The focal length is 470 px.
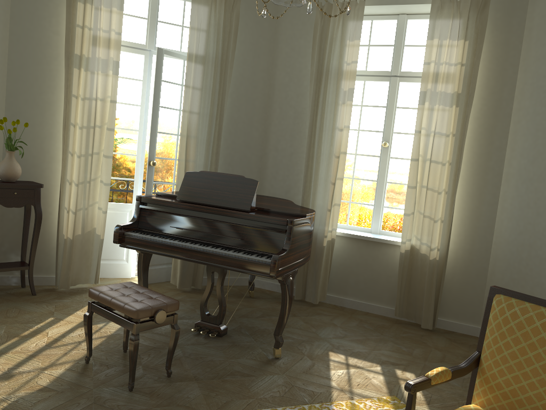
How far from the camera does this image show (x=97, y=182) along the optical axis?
5097 mm

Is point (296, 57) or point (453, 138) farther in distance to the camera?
point (296, 57)

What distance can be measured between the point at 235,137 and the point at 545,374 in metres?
4.27

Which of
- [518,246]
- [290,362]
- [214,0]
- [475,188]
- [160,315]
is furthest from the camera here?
[214,0]

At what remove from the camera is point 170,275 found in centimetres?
578

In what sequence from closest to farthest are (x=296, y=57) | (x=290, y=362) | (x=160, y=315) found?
(x=160, y=315) → (x=290, y=362) → (x=296, y=57)

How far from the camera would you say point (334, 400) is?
3.26 meters

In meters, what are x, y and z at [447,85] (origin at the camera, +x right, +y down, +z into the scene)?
(1.76, -1.20, 4.77)

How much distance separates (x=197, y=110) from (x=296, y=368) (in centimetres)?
300

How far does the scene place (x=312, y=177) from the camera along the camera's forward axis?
215 inches

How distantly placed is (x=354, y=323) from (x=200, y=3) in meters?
3.81

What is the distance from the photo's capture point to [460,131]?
480 cm

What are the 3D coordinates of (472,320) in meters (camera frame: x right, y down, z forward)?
(2.09, 1.21, 4.95)

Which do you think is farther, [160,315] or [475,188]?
[475,188]

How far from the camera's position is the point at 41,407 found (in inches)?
110

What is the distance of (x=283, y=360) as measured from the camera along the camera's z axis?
382 centimetres

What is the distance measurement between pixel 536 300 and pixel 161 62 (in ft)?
14.6

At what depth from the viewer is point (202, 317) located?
4262 mm

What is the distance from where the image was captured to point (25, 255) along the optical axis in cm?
486

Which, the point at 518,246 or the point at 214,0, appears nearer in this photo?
the point at 518,246

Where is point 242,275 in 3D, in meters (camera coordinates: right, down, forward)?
(-0.38, 0.89, 5.93)

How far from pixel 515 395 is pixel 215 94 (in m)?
4.21

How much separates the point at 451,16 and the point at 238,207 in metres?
2.97
